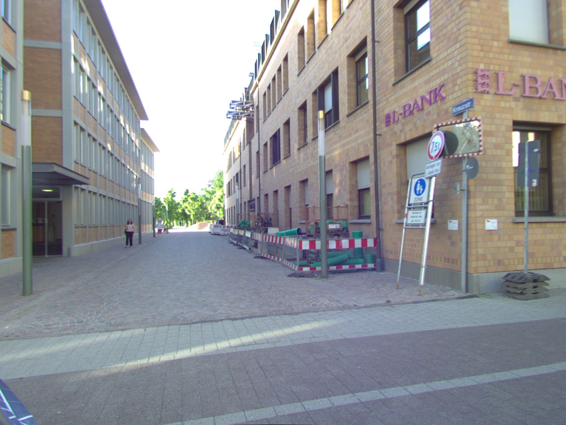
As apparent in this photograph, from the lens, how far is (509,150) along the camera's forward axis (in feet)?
24.5

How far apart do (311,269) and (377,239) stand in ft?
7.07

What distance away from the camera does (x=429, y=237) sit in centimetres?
727

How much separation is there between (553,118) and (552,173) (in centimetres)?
123

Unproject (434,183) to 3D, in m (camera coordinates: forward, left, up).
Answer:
(7.38, -3.16, 0.59)

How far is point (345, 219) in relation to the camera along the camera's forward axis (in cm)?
1117

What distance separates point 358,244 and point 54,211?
21583mm

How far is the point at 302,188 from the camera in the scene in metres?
18.5

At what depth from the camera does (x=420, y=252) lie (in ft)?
29.0

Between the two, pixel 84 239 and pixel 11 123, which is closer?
pixel 11 123

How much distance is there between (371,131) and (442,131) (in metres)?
3.97

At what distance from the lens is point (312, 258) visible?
1118 cm

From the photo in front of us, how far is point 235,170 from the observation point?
142 feet

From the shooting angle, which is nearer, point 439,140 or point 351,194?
point 439,140

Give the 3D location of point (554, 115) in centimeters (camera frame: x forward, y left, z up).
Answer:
(781, -592, 207)

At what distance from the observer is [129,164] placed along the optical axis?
110ft

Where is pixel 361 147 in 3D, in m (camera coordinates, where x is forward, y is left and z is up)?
(11.72, -2.60, 2.08)

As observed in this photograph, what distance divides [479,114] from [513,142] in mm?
1457

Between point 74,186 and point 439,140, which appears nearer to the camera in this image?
point 439,140

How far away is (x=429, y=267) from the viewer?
7.22 metres

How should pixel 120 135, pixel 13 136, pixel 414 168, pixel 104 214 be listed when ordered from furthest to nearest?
pixel 120 135 → pixel 104 214 → pixel 13 136 → pixel 414 168

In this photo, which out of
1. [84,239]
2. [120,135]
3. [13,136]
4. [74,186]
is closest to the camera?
[13,136]

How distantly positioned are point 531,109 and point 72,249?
18198 millimetres
